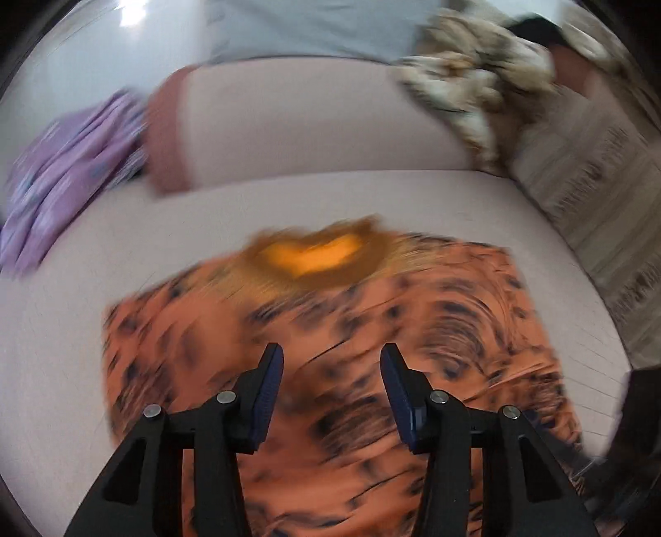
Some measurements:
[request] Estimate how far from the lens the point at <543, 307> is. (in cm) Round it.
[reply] 28cm.
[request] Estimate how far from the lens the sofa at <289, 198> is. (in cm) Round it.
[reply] 38cm.
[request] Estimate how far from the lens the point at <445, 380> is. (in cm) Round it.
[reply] 20cm.
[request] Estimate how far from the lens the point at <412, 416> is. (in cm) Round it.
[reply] 7cm.
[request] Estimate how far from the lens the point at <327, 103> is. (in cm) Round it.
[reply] 37cm.
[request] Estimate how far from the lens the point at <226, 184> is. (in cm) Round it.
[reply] 40cm.
